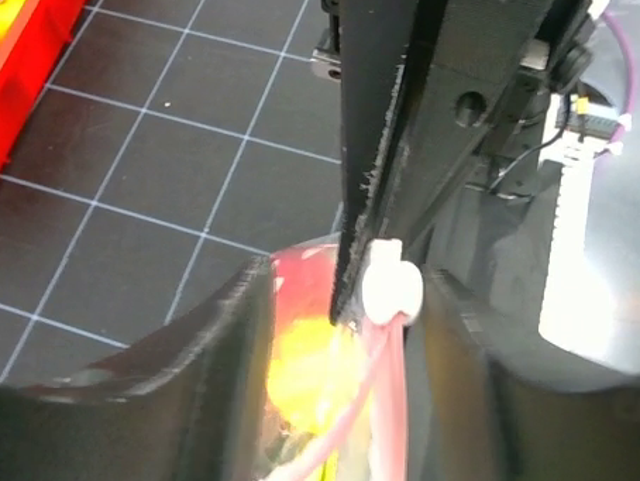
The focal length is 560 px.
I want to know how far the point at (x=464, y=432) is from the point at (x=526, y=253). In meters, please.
0.408 m
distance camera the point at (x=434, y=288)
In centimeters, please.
12.3 cm
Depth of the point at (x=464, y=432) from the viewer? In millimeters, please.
93 mm
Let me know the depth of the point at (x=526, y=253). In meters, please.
0.469 m
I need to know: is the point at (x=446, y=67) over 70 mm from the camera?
yes
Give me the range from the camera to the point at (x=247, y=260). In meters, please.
0.487 m
